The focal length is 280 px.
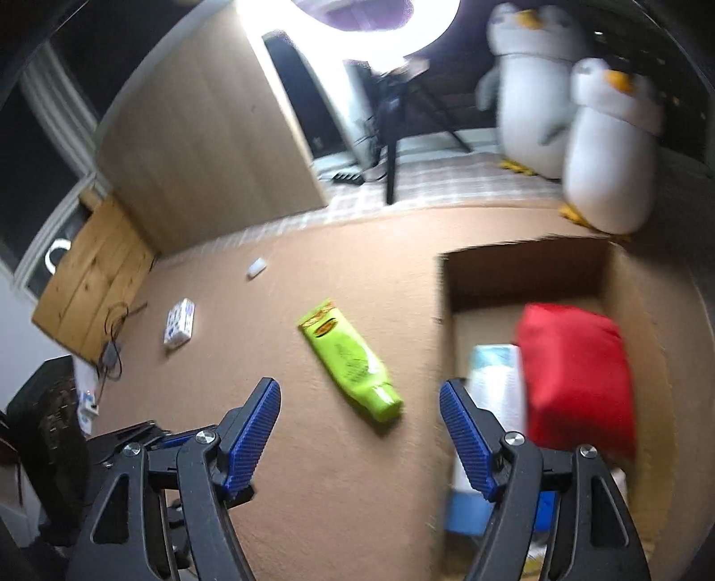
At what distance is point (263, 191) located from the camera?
427 millimetres

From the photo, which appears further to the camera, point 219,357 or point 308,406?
point 219,357

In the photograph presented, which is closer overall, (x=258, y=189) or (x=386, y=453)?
(x=386, y=453)

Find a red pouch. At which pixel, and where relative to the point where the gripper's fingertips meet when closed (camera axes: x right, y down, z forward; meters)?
(577, 380), offset (0.135, 0.008, -0.001)

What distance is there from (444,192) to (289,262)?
0.801 feet

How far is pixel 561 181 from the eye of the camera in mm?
288

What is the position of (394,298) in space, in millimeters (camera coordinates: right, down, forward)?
(37, -12, 284)

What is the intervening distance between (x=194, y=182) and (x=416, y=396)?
1.753 feet

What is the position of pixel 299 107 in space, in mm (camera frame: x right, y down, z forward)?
(-110, -376, 403)

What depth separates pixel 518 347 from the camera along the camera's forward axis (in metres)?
0.189

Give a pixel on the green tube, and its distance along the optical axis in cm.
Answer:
(351,362), 24.6 cm

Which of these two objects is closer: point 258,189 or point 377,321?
point 377,321

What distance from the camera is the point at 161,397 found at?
0.338 meters

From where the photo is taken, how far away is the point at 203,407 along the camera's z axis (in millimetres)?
298

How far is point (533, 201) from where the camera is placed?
0.286 m

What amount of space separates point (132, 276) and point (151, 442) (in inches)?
28.02

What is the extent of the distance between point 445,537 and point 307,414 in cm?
16.8

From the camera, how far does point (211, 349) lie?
0.348 metres

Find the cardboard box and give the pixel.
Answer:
[447,358]

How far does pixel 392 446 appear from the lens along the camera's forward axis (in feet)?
0.675
